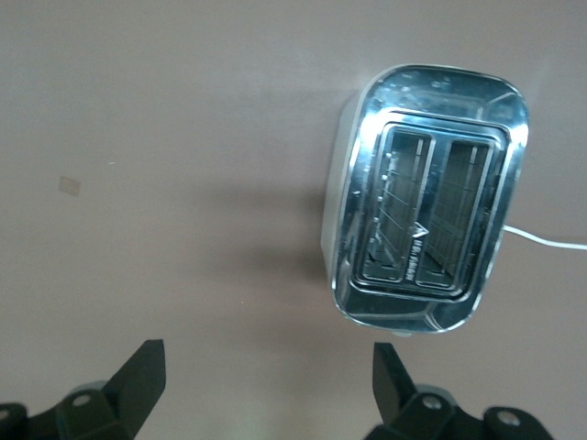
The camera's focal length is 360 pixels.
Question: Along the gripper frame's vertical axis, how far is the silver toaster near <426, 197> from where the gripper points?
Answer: Up by 6.3 cm.

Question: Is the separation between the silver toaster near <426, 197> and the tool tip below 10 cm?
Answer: No.

